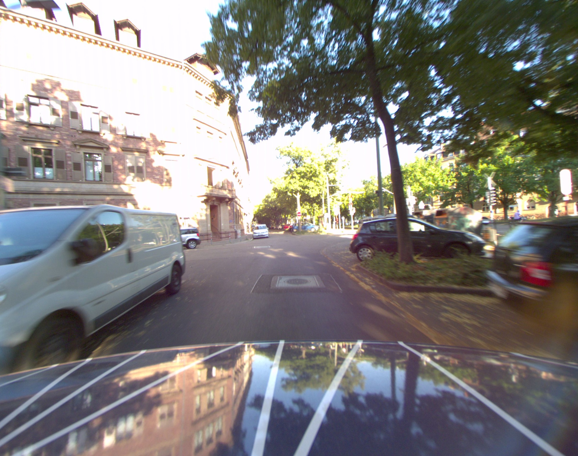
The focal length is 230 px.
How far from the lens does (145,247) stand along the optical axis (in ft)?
13.8

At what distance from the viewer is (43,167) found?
1605 centimetres

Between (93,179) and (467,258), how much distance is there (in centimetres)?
2361

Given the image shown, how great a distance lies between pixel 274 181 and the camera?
31041 mm

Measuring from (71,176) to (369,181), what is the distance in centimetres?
6036

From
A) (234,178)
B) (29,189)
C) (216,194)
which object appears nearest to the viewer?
(29,189)

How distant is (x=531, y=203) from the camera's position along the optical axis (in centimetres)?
4762

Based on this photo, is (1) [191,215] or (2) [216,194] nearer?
(1) [191,215]

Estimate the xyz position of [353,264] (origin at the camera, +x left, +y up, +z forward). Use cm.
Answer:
(-236, -134, 856)

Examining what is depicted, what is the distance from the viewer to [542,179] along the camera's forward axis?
1325 inches

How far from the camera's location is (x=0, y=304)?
191 centimetres

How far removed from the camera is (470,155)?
993 centimetres

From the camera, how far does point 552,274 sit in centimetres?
246

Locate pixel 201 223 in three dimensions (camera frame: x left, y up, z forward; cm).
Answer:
(861, 44, 2226)

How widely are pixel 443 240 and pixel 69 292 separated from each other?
8.26 metres

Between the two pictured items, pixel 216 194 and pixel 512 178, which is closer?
pixel 216 194

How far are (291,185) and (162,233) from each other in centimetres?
2731

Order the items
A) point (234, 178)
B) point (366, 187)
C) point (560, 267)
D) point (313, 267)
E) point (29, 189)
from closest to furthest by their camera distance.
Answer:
point (560, 267), point (313, 267), point (29, 189), point (234, 178), point (366, 187)

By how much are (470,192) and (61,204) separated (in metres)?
61.3

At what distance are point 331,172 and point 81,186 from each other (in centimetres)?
2898

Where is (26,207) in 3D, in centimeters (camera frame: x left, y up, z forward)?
(1834, 147, 1550)

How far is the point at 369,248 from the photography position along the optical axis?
7.85 m

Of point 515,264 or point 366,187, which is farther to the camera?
point 366,187
